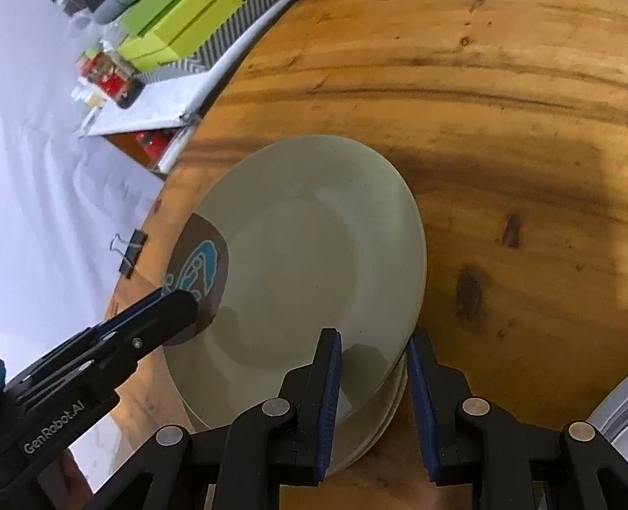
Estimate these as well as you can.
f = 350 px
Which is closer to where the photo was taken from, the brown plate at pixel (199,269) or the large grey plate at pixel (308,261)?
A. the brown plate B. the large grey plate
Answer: B
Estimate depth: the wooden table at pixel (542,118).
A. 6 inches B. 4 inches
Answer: A
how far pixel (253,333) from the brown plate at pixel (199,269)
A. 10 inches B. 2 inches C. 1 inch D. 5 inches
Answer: B
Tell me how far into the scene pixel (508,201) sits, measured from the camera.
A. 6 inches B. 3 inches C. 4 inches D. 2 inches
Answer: A
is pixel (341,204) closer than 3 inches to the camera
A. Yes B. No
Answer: B
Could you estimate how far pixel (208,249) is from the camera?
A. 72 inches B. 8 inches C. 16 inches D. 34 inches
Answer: B
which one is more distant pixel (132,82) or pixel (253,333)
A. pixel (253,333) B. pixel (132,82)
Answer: B
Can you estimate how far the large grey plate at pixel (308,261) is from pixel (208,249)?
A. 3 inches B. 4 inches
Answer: A
